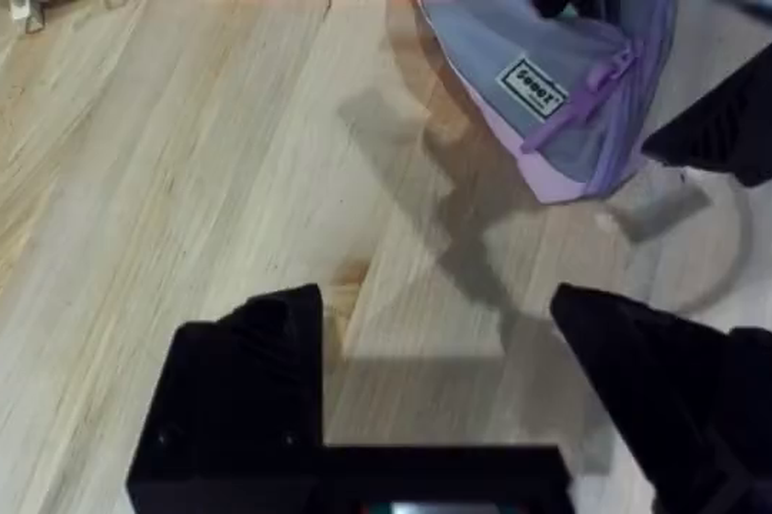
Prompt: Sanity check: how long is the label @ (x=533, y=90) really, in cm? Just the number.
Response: 3.5

